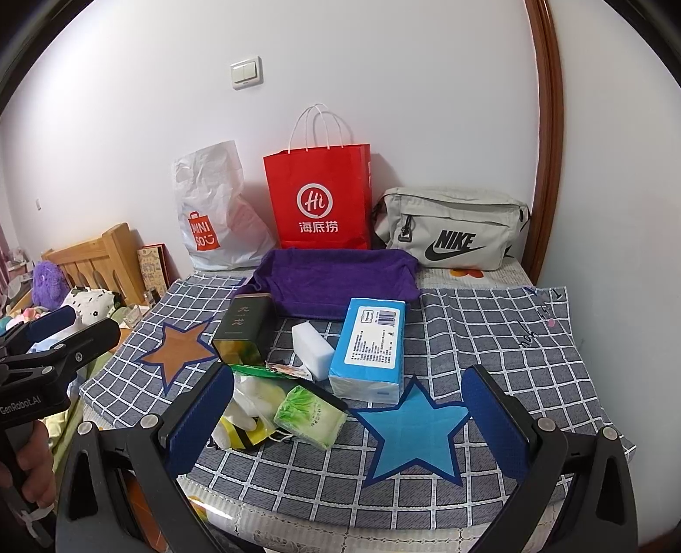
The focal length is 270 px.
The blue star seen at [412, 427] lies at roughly 290 mm from the camera.
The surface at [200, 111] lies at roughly 612 mm from the camera.
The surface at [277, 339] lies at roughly 453 mm from the camera.
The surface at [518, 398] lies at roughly 293 mm from the camera.
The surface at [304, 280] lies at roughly 600 mm from the camera.
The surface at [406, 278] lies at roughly 525 mm from the camera.
